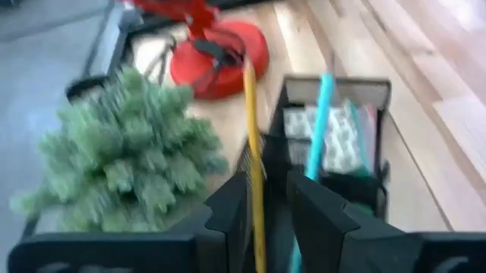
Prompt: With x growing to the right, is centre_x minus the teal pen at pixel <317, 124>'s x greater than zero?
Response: no

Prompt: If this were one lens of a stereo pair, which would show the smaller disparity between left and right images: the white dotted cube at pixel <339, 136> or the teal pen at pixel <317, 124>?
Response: the white dotted cube

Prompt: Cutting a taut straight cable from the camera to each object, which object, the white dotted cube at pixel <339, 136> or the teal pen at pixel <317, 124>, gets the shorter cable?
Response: the teal pen

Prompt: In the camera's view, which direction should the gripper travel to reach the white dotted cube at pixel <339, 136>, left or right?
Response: right

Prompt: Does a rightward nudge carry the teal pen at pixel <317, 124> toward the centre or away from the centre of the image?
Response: away from the centre

